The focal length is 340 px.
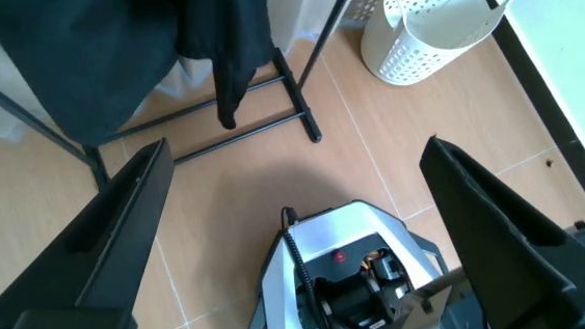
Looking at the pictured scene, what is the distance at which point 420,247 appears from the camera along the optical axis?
3.370ft

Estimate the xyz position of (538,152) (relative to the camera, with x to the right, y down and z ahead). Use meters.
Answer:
(1.068, -0.055, 1.506)

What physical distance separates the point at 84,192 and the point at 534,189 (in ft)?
5.769

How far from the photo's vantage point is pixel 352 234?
0.983 m

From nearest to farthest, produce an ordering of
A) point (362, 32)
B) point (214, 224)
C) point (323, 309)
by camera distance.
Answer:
point (323, 309)
point (214, 224)
point (362, 32)

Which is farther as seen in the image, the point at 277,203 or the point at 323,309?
the point at 277,203

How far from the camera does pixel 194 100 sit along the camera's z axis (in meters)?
1.261

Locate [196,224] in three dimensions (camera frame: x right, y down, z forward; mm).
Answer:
(-329, 206, 1136)

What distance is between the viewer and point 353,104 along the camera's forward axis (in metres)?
1.386

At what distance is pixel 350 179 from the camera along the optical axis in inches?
50.87

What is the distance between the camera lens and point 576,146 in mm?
1468

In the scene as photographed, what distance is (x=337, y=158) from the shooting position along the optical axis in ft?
4.282

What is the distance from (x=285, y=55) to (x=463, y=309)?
119.4 cm

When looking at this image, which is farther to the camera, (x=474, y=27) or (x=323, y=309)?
(x=474, y=27)

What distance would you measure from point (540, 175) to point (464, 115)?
1.346 ft

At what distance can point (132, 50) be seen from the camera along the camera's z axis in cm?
44.6

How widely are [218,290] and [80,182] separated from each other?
59.7cm

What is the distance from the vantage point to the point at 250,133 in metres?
1.247

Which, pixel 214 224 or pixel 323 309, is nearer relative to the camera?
pixel 323 309

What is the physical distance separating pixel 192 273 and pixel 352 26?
1.201 m

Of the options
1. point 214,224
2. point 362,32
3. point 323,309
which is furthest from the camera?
point 362,32

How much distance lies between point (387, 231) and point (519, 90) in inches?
42.63

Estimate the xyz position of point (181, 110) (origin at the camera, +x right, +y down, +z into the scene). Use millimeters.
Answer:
(-418, -204, 1237)
